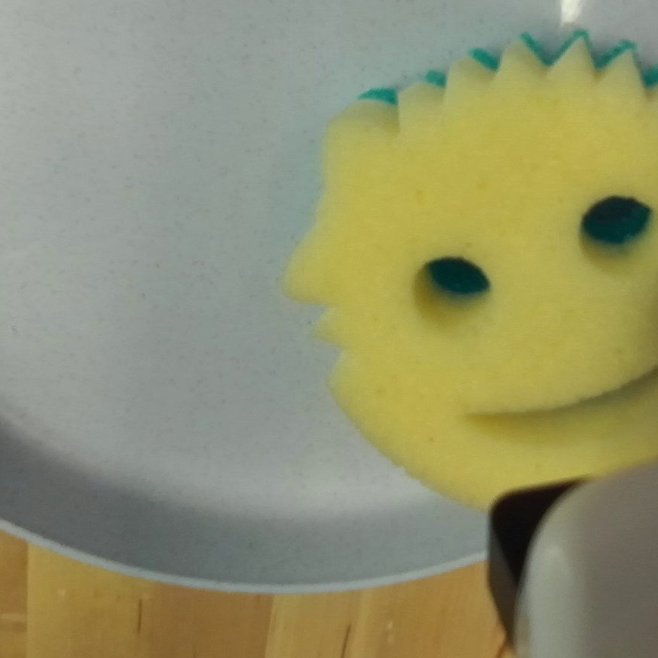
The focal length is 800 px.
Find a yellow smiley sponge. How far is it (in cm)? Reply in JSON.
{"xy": [533, 178], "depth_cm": 15.1}
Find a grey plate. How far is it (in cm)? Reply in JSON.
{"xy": [39, 69], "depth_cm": 17.7}
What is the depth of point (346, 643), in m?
0.25
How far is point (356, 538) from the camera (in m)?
0.22
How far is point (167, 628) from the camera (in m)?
0.24
